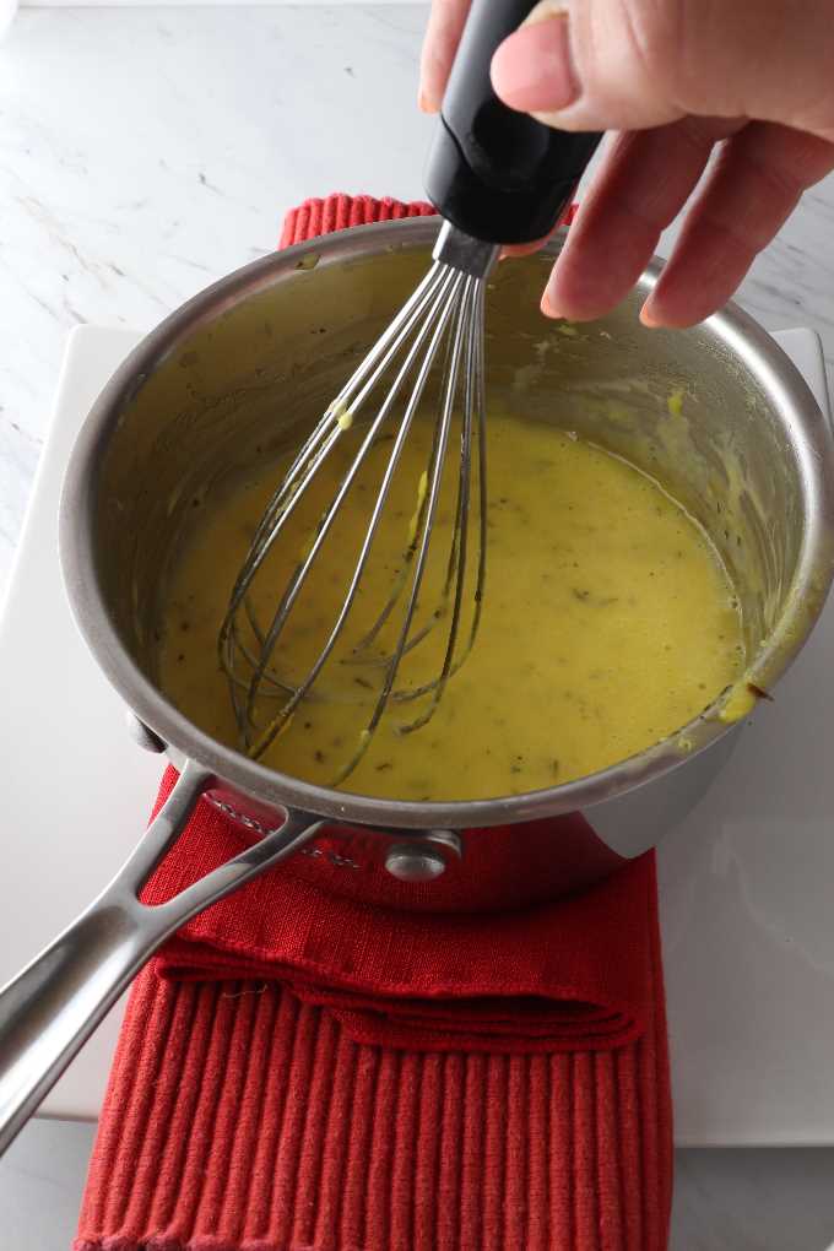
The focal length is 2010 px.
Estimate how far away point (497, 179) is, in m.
0.39
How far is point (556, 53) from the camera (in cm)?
36.5
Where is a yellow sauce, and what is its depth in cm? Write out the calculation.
Pixel: (539, 646)
Opposite edges: (164, 632), (734, 612)
Span in pixels = sqrt((734 - 164)^2 + (632 - 612)^2) = 570 px
Actual span: about 14.8 cm
Distance from the camera = focal length * actual span / span in pixels = 2010 * 14.8 / 570 = 52.2 cm
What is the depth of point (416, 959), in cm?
45.1
